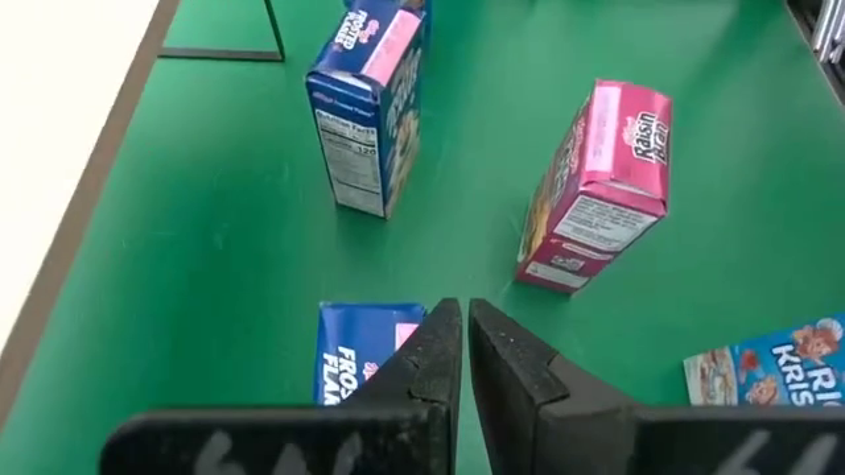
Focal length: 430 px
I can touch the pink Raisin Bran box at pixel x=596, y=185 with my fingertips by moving 6.4cm to the right, 1.4cm up and 8.9cm forward.
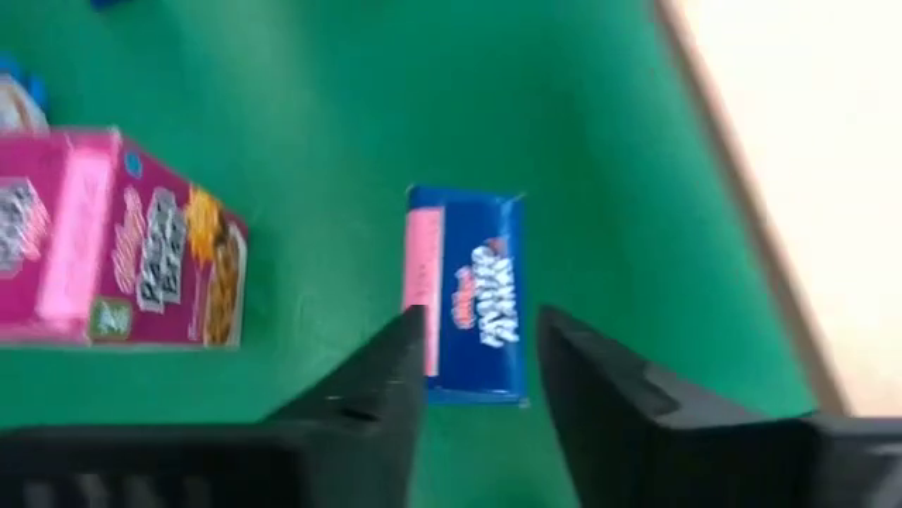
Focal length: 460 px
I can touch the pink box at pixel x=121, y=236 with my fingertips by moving 12.7cm to the left, 0.4cm up and 5.7cm forward.
